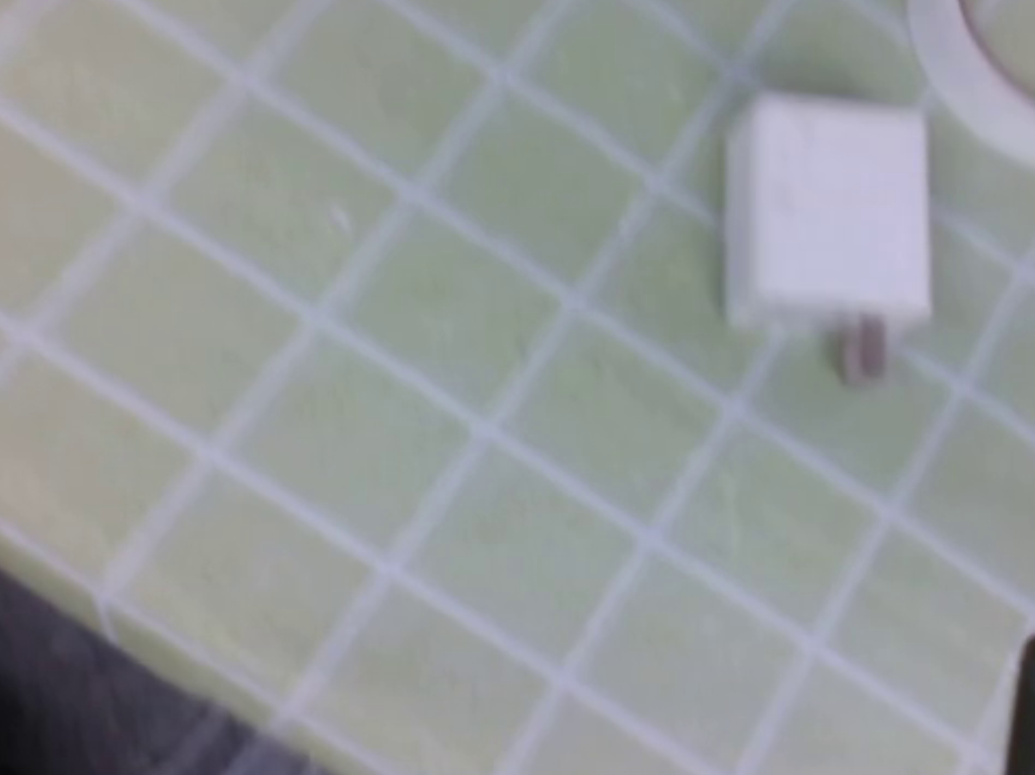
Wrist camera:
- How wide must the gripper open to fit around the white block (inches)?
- roughly 2.0 in
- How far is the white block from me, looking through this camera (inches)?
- roughly 13.4 in
